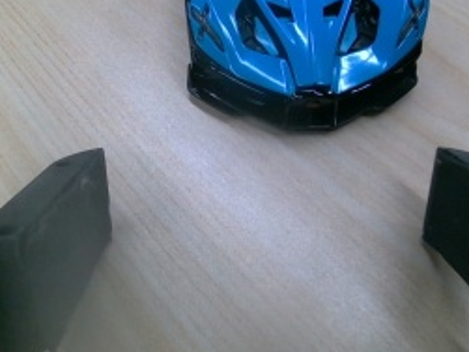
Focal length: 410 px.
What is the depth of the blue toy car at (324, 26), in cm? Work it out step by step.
Actual size ≈ 6.3 cm
Opposite edges: (189, 26), (425, 26)
Size in pixels = 425 − 189 = 236 px
Depth = focal length × actual size ÷ size in pixels = 410 × 6.3 ÷ 236 = 10.9 cm
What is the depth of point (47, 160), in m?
0.113
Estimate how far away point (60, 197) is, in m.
0.068
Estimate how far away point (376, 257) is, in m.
0.098
